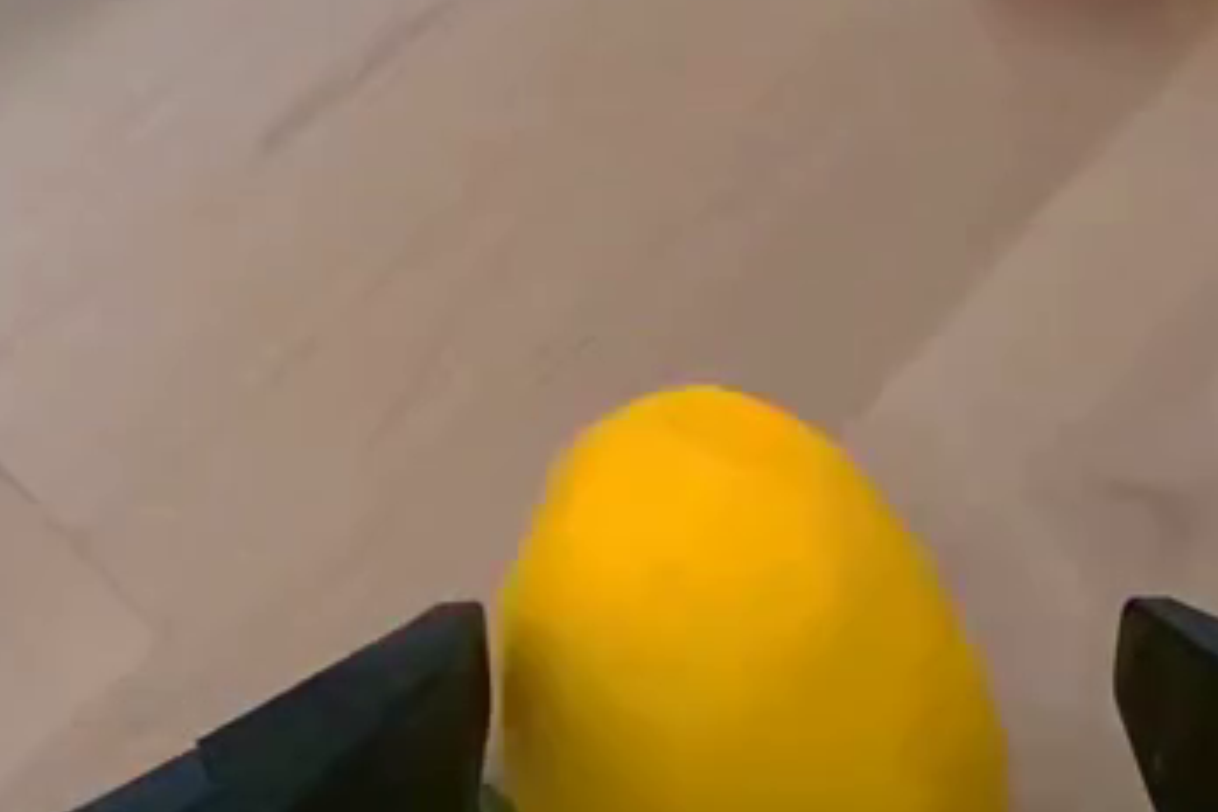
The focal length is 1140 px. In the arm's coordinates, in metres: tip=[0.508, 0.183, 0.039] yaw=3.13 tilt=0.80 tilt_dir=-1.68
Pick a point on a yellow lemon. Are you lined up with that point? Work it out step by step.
Yellow lemon: at (754, 722)
Spot straight below the gripper: (799, 672)
Error right in the image ≈ -0.006 m
Error up in the image ≈ -0.008 m
Image right, in the arm's axes = (cos(yaw), sin(yaw)) = (cos(3.13), sin(3.13)) = (-1.000, 0.012)
Image up, in the arm's axes = (-sin(yaw), cos(yaw)) = (-0.012, -1.000)
Move = error right * image right + error up * image up = -0.006 * (-1.000, 0.012) + (-0.008) * (-0.012, -1.000) = (0.006, 0.008) m
Target = tip + move = (0.508, 0.183) + (0.006, 0.008) = (0.514, 0.191) m
Distance to move = sqrt(0.006^2 + 0.008^2) = 0.010 m
Lined up (within 0.02 m)? 0.010 < 0.02, so yes
